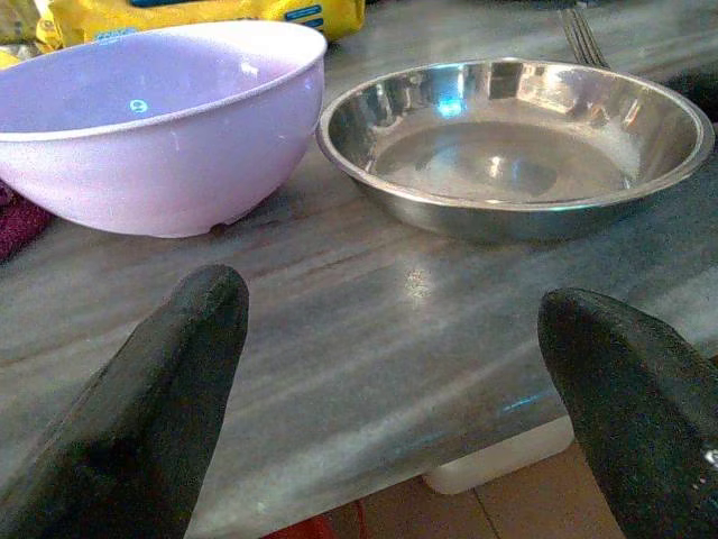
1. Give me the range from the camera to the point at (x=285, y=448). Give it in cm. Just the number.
12.2
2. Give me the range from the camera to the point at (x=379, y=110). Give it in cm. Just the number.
24.2
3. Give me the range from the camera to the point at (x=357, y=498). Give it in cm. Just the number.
12.3
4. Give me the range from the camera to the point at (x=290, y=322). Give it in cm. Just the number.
15.7
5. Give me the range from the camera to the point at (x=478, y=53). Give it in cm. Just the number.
37.2
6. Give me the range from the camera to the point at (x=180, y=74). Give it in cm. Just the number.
23.5
